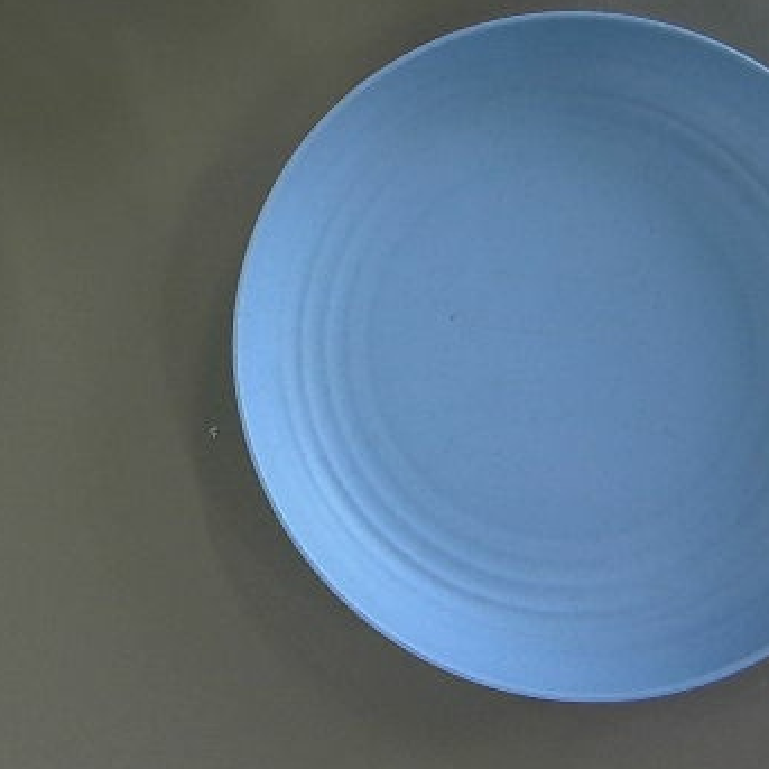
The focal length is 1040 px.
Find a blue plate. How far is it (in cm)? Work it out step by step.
Position in the image: (586, 355)
Edges: (584, 14), (584, 700)
Apparent size = 700 − 14 = 686 px
Real size ≈ 22.7 cm
Depth = focal length × real size / apparent size = 1040 × 22.7 / 686 = 34.4 cm
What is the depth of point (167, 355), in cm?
38.3
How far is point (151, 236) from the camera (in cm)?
38.8
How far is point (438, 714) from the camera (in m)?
0.36
